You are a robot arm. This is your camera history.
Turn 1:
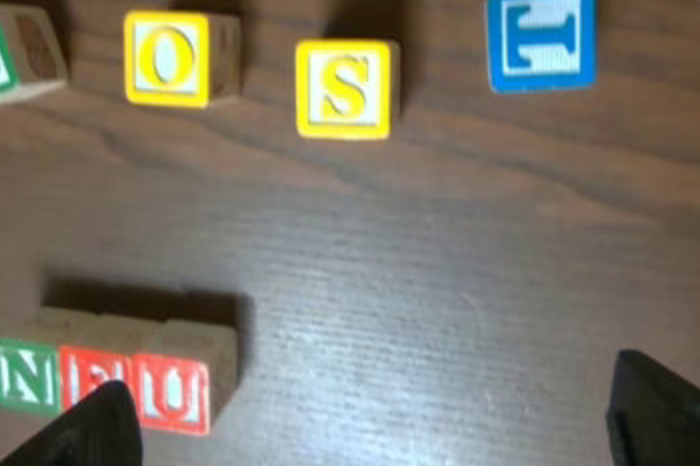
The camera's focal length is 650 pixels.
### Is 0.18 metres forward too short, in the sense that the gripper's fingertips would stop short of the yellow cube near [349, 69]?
no

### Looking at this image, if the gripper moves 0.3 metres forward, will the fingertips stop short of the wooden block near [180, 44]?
no

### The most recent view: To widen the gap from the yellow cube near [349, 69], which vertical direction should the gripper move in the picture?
down

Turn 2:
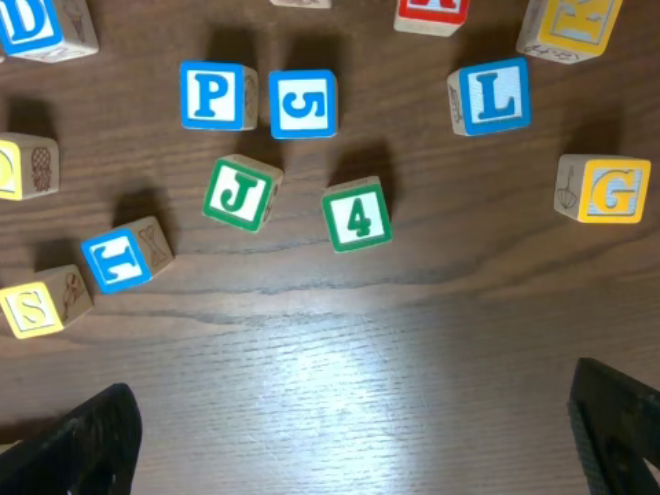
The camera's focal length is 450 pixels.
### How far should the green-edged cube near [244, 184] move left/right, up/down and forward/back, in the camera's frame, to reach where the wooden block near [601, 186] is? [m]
right by 0.17, then down by 0.00, then back by 0.01

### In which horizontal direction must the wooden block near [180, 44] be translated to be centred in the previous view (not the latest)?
right

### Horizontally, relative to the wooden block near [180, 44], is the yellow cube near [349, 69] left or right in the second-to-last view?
right

